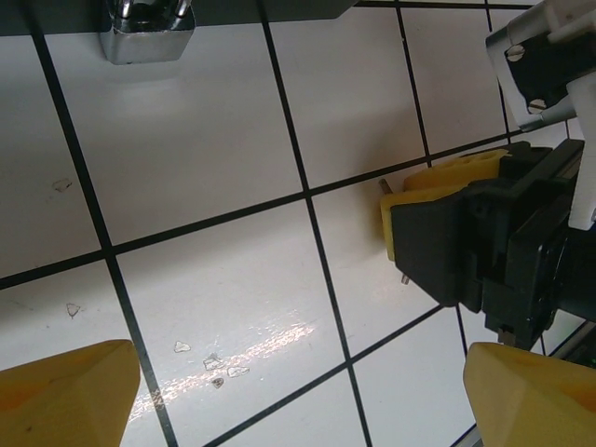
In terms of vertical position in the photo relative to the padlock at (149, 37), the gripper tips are further down.
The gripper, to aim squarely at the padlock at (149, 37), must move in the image up.
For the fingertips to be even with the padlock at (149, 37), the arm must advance 8.0 centimeters.
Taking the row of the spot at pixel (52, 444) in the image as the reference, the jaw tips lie above it.
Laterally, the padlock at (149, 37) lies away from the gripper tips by 5.5 centimeters to the left.
